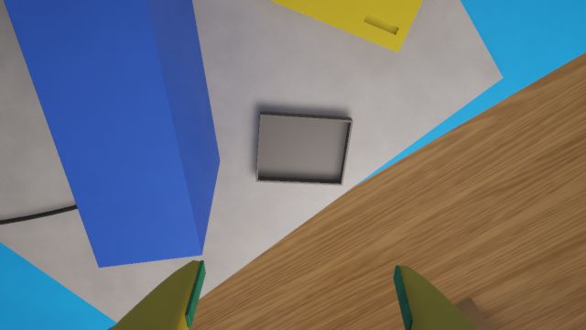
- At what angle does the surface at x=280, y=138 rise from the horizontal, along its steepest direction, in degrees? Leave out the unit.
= 0
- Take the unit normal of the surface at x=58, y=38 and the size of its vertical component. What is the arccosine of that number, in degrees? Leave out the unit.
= 0
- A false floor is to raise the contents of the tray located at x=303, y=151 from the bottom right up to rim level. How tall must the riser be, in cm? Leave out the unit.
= 0.8
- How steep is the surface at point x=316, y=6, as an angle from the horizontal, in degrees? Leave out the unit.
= 0
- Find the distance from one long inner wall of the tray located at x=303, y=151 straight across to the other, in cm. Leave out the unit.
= 5.8
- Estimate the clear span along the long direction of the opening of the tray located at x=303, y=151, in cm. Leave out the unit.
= 7.5
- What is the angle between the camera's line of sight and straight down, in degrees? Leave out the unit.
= 25
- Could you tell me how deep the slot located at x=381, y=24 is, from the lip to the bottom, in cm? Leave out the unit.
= 0.3
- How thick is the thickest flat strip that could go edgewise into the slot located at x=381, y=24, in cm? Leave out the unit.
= 0.6
